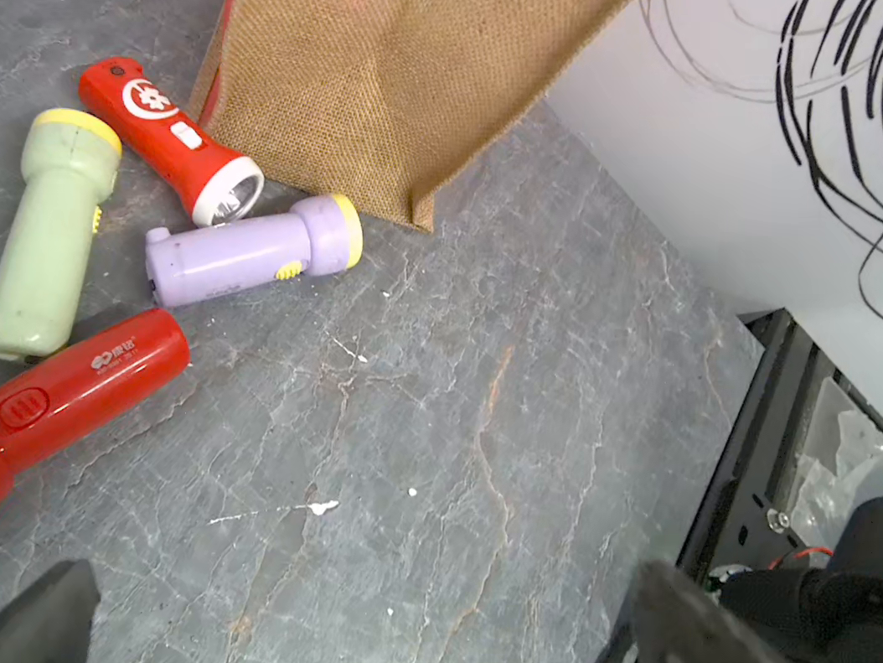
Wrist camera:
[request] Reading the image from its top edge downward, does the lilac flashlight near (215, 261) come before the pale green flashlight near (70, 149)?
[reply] no
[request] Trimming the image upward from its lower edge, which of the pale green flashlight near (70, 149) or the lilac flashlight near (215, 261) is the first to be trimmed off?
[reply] the lilac flashlight
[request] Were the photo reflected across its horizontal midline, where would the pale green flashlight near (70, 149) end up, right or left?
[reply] left
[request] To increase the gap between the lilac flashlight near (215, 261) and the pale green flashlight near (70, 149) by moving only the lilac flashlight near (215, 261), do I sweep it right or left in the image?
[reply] right
